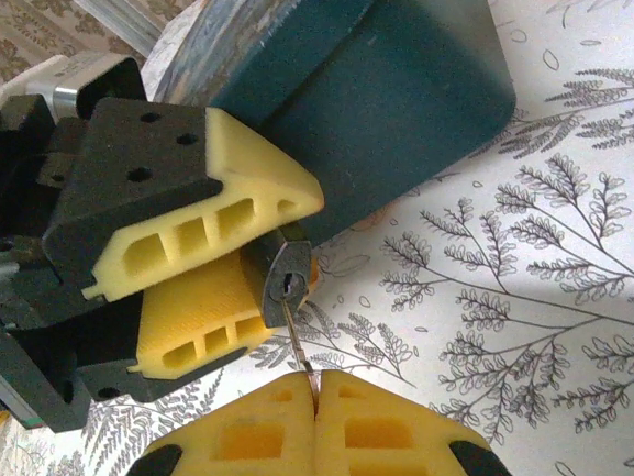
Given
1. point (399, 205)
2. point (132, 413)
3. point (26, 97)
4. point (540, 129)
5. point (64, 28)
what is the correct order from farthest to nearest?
point (64, 28)
point (132, 413)
point (399, 205)
point (540, 129)
point (26, 97)

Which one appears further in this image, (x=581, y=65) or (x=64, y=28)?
(x=64, y=28)

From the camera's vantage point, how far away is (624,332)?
0.116m

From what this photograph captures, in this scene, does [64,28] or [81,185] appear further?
[64,28]

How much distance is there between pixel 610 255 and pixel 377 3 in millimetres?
98

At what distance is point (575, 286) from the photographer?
12.9 centimetres

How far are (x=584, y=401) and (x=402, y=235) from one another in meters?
0.087

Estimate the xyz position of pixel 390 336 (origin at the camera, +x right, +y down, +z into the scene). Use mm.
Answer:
(28, 37, 163)

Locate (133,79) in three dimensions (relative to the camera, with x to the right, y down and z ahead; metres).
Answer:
(-0.076, -0.066, 0.174)

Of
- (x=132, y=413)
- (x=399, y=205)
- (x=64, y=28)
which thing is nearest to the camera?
(x=399, y=205)

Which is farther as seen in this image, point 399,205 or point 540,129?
point 399,205

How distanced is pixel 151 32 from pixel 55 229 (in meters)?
0.789

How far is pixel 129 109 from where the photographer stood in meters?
0.117

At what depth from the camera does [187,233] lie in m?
0.102

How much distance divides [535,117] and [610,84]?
0.082ft

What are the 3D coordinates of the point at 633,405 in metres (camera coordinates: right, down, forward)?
(0.079, 0.042, 0.109)

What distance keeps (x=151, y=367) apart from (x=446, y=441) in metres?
0.085

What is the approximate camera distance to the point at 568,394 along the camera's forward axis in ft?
0.388

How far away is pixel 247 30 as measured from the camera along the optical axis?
120 millimetres

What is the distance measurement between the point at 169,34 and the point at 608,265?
0.692m

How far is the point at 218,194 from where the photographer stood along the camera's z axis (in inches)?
3.85

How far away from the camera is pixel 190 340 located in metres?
0.121

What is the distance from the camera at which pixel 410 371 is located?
152mm
